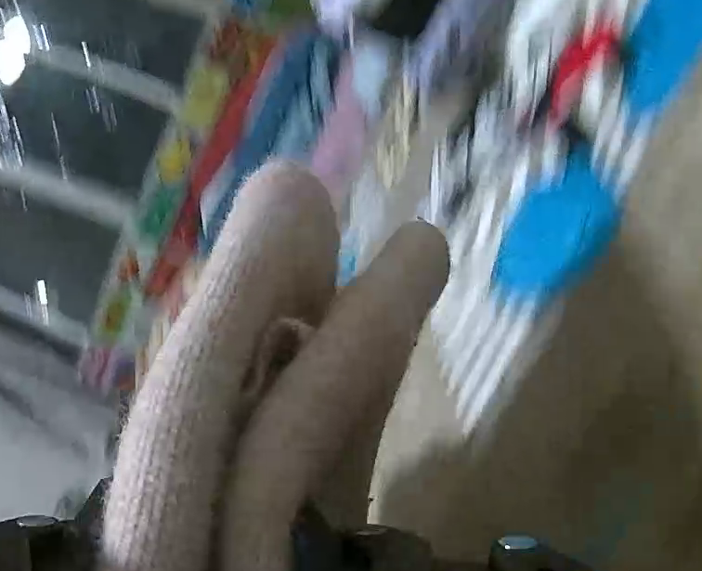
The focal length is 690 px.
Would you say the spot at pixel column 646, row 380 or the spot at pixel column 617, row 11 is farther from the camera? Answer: spot at pixel column 617, row 11
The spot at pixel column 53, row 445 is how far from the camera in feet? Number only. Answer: 6.7
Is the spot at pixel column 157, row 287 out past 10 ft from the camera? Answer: No.
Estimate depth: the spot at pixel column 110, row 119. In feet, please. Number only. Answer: 6.2
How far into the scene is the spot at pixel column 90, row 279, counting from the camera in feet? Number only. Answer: 6.7
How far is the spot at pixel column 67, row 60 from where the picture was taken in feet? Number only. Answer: 6.0
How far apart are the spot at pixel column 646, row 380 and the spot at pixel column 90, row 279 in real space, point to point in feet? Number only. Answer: 6.7
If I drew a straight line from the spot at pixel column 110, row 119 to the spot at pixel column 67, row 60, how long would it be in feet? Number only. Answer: 0.7
